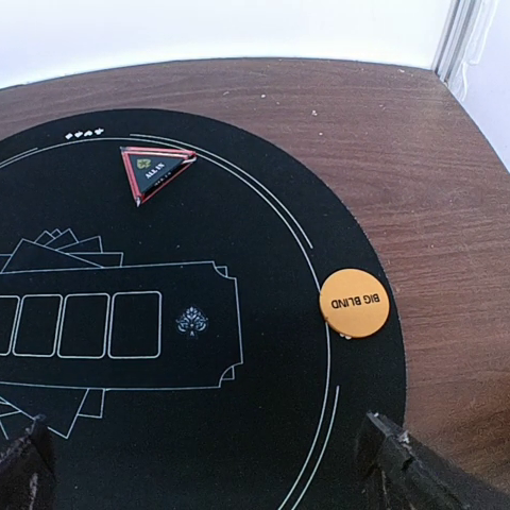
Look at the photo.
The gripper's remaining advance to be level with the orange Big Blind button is 126 millimeters.
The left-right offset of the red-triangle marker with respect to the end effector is 45 millimeters to the left.
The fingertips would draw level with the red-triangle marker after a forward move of 234 millimeters.
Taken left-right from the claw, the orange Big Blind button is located 97 millimeters to the right.
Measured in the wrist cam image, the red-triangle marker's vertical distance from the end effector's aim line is 34 millimeters up.
